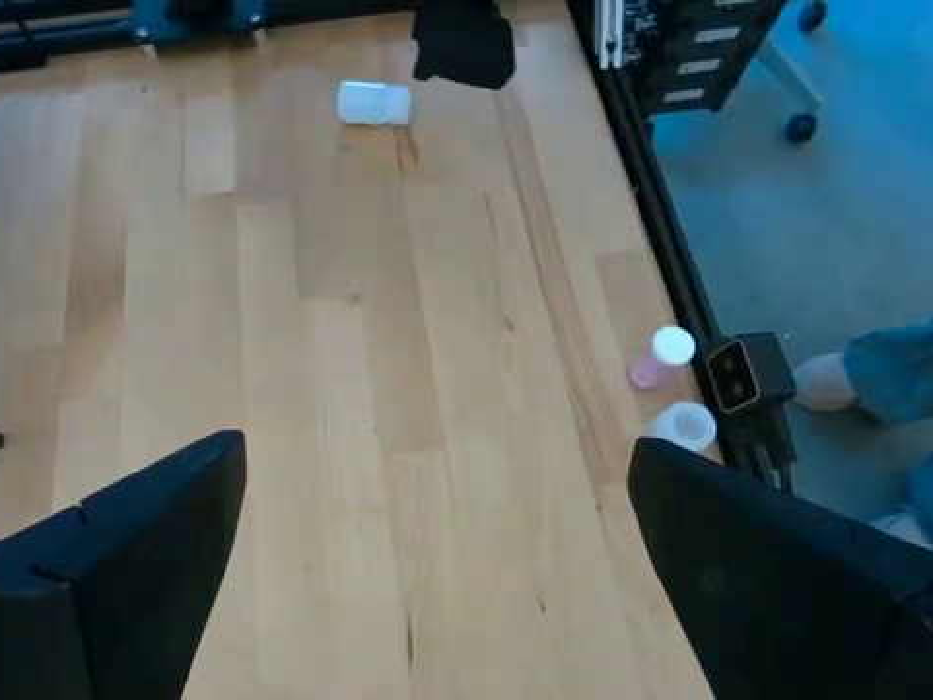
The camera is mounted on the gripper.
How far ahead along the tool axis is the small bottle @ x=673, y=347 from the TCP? Around 0.285 m.
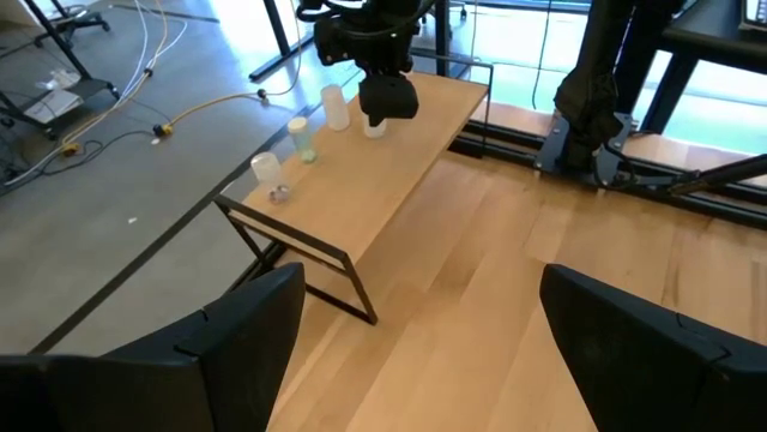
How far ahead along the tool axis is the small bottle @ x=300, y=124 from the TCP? Around 0.426 m.
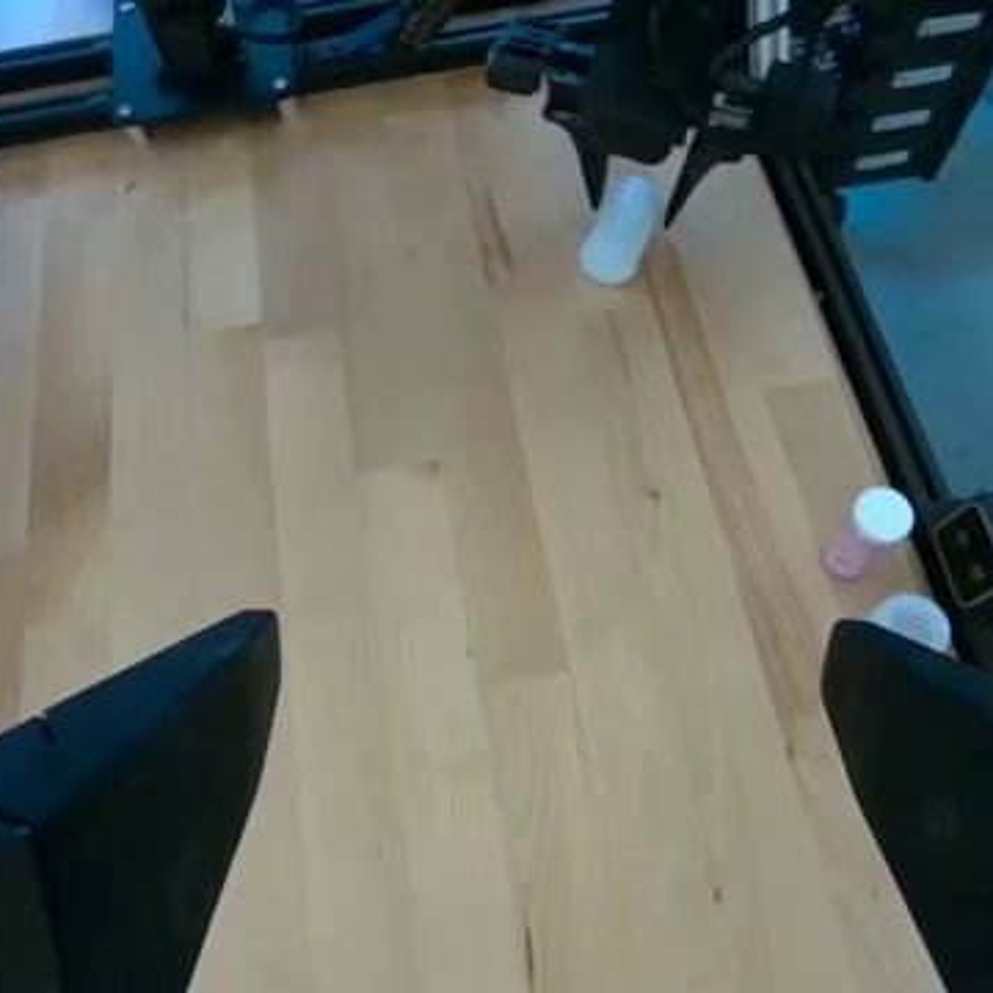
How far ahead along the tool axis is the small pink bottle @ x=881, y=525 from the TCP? Around 0.280 m.
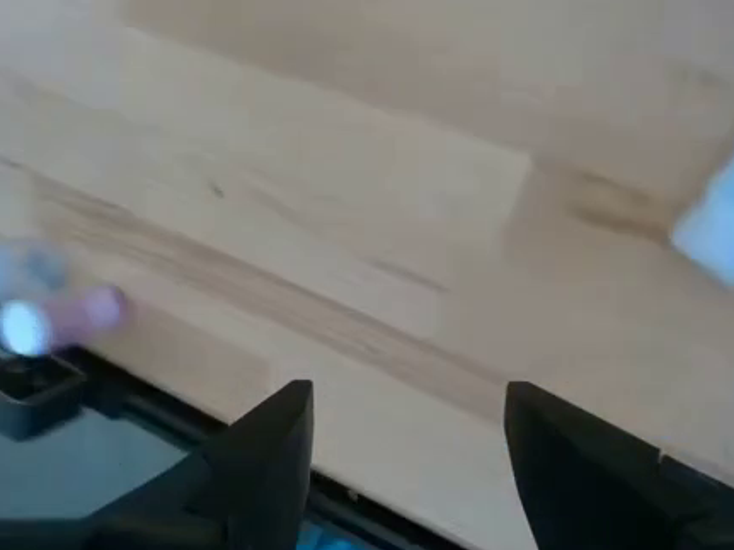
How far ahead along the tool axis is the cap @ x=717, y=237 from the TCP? Around 0.090 m.
